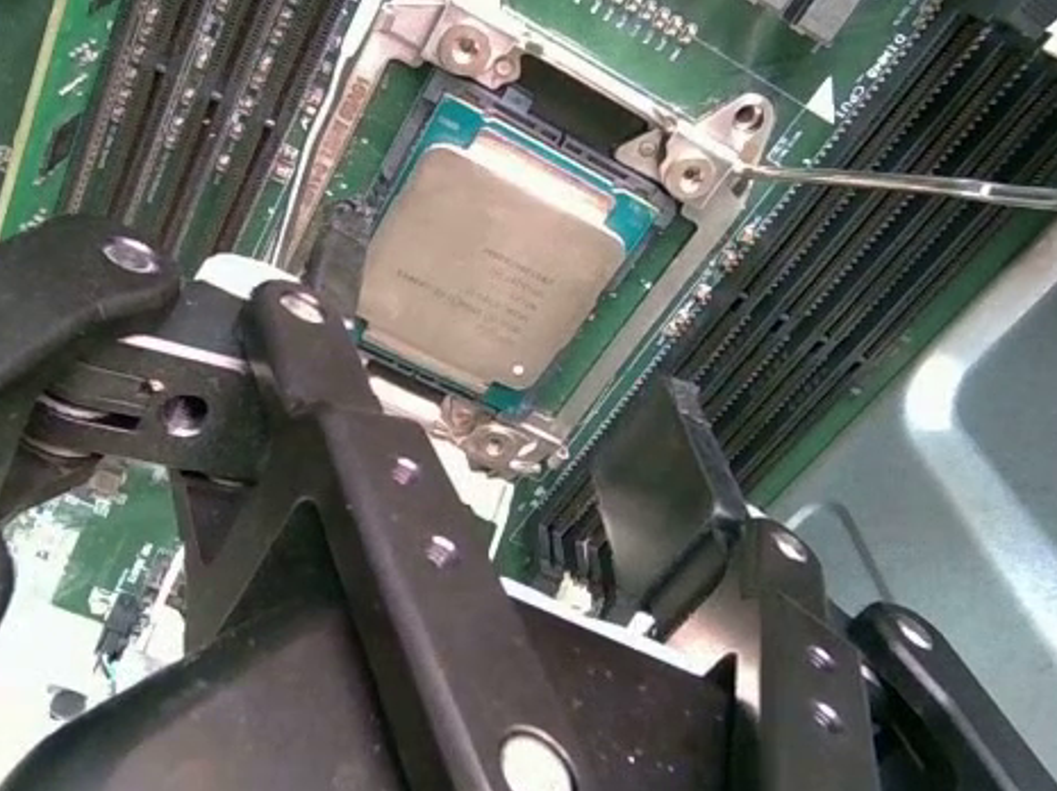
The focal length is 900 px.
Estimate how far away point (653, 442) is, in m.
0.139
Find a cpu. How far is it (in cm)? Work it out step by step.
Location: (492, 269)
Opposite edges: (435, 372), (556, 148)
Apparent size = √((556 - 435)² + (372 - 148)²) = 255 px
Actual size ≈ 5.0 cm
Distance = focal length · actual size / apparent size = 900 · 5.0 / 255 = 17.6 cm
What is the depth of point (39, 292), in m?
0.087
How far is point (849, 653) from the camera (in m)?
0.098
